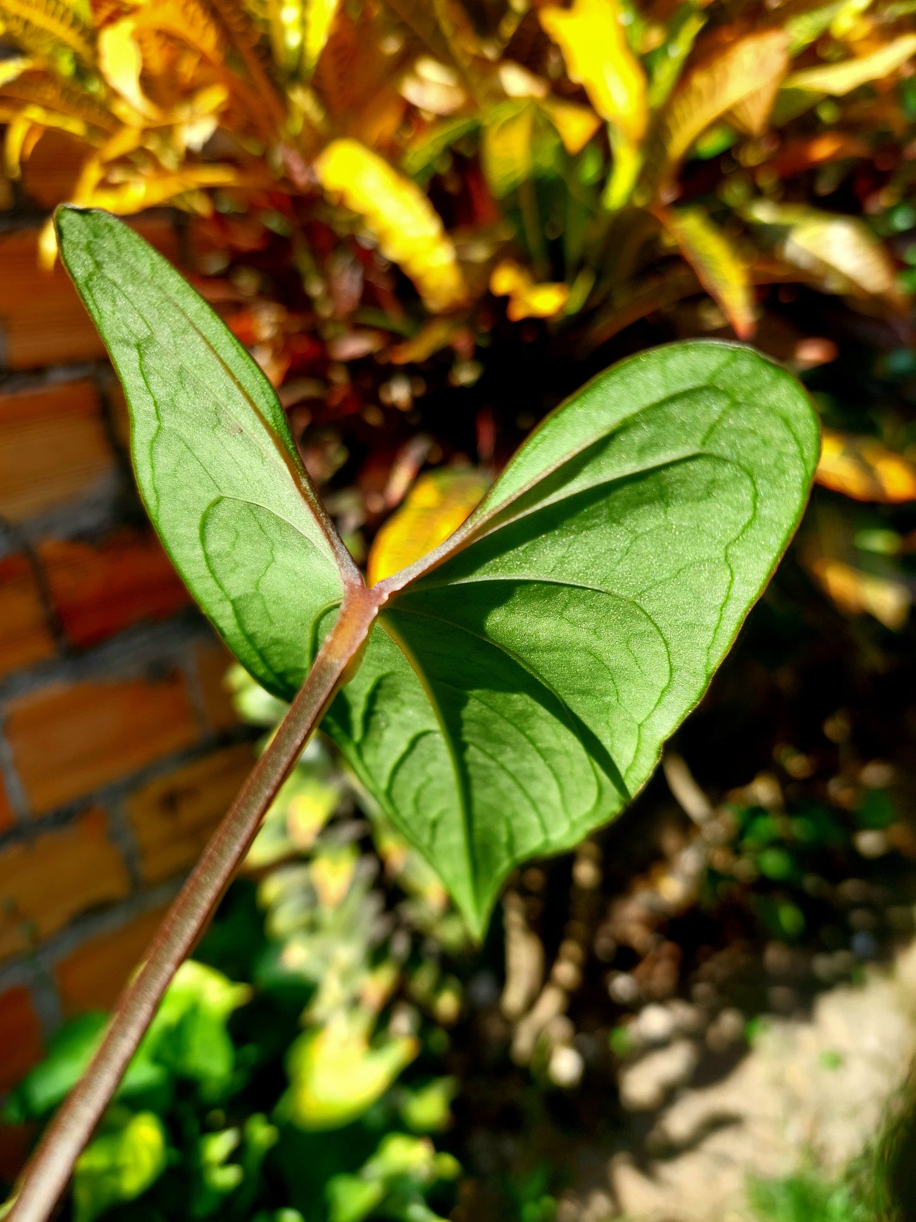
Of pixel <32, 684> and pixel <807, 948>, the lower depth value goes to pixel <32, 684>.
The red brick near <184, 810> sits 28.3 in from the camera.
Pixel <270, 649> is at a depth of 13.2 in.
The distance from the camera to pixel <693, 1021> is 32.2 in.
